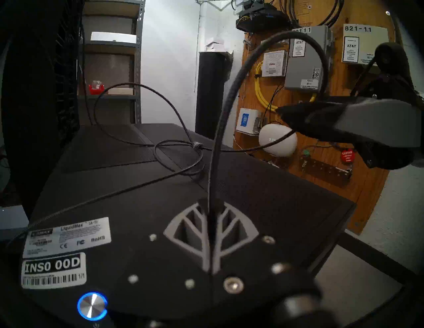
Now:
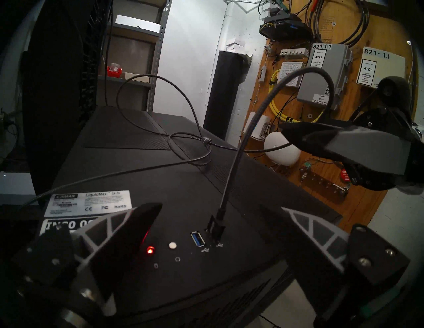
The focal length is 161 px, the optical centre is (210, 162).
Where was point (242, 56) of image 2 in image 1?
[223, 54]
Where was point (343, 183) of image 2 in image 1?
[345, 165]
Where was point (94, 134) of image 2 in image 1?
[75, 157]
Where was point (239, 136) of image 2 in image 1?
[233, 135]
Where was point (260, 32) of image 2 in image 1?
[237, 27]
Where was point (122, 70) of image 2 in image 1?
[105, 86]
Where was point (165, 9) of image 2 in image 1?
[138, 19]
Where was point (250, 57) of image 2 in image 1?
[231, 54]
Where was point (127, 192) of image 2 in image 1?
[106, 219]
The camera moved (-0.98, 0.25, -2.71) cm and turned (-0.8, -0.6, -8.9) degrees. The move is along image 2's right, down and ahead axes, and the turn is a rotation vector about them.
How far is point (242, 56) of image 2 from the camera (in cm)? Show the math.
Match in image 1: (223, 54)
Lens distortion: too large to triangulate
Depth ≈ 142.8 cm
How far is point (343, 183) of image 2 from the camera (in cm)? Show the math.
Match in image 1: (345, 165)
Lens distortion: too large to triangulate
Depth ≈ 83.7 cm
